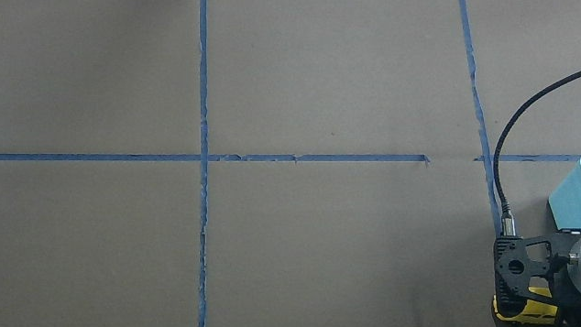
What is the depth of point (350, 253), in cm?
85.3
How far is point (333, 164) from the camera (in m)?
0.90
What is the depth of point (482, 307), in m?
0.82
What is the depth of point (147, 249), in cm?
85.0
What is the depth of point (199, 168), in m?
0.89
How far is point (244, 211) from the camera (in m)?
0.87
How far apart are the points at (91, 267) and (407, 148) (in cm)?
46.7
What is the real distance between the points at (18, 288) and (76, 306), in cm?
7.9
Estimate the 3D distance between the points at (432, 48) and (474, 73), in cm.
7.5
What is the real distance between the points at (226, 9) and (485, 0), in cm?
40.1
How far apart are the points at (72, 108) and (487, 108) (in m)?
0.60
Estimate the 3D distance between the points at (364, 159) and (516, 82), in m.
0.27
